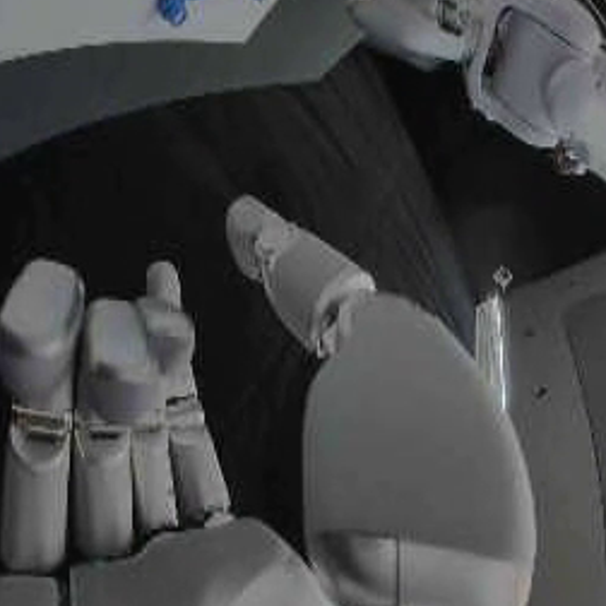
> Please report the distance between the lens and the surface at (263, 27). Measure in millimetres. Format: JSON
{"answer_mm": 369}
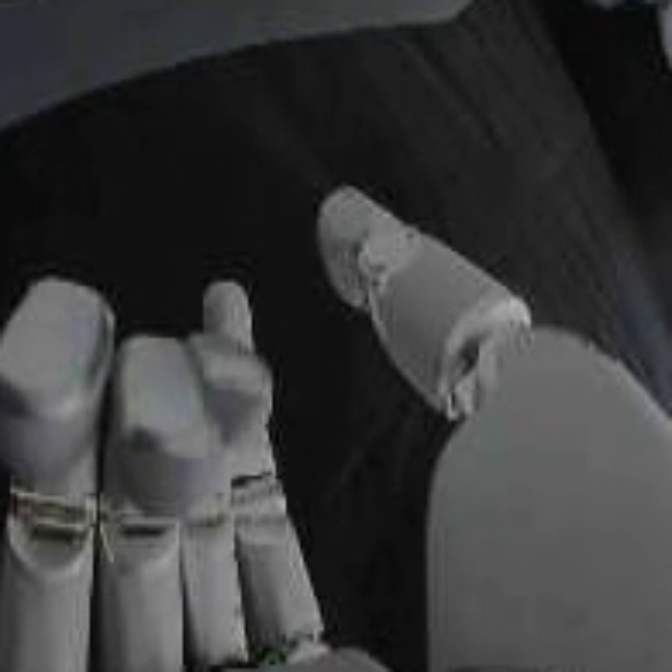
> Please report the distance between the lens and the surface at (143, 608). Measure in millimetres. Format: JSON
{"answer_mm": 78}
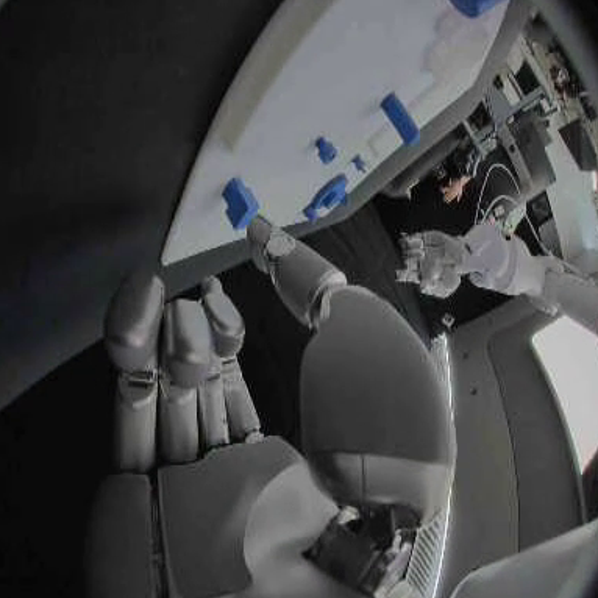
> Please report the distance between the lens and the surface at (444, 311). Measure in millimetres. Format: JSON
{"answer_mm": 2937}
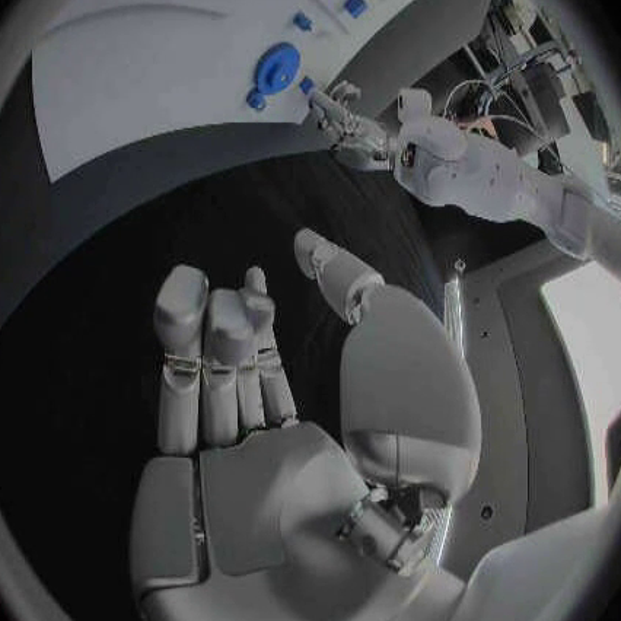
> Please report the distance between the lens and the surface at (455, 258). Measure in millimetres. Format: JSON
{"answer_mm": 2645}
